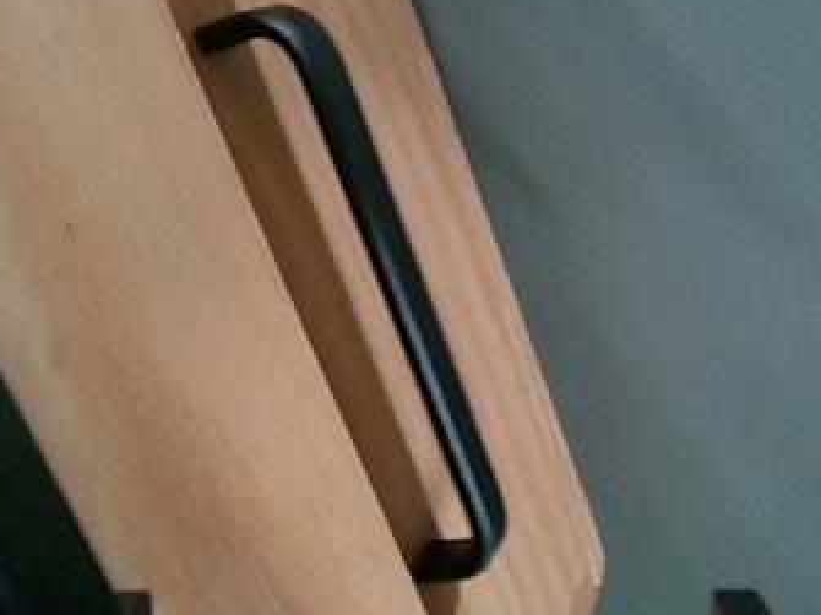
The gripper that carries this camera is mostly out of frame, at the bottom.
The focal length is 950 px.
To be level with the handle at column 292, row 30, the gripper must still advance 8.4 cm.
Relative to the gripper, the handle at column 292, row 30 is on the left.
